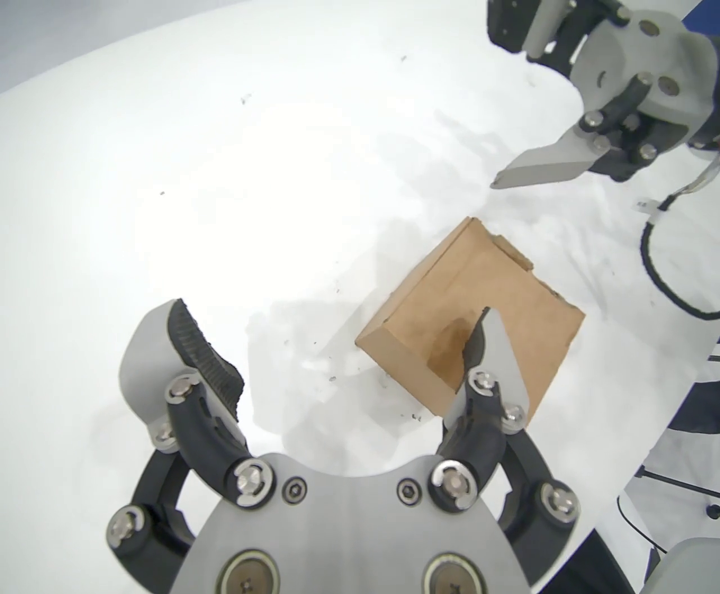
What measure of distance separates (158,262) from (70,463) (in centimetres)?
13.9

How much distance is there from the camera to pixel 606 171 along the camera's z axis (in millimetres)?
130

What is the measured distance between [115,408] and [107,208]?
144 millimetres

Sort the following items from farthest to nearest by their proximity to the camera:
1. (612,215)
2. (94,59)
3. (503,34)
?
(612,215)
(94,59)
(503,34)

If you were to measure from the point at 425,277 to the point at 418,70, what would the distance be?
280 millimetres

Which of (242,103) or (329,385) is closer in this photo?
(329,385)

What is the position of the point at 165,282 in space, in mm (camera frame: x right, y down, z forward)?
(-130, -14, 185)

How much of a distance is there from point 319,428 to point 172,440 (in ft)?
0.400

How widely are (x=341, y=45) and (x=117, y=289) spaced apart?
310 millimetres

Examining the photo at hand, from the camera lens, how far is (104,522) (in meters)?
0.147

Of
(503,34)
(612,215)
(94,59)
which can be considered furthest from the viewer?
(612,215)

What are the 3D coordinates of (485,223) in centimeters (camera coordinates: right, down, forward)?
(12.3, -7.2, 24.1)

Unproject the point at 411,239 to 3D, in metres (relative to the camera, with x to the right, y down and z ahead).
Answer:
(0.052, -0.053, 0.225)

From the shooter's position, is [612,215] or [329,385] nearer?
[329,385]

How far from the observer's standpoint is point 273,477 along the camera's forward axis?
0.190ft

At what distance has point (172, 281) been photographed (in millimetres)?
187

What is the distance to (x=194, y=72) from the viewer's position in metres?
0.229

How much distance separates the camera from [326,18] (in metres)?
0.271

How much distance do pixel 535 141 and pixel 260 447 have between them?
0.386 metres

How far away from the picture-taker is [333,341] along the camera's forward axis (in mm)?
195

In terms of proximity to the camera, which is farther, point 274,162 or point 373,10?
point 373,10

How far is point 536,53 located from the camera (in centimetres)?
16.0

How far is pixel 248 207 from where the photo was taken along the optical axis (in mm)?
208
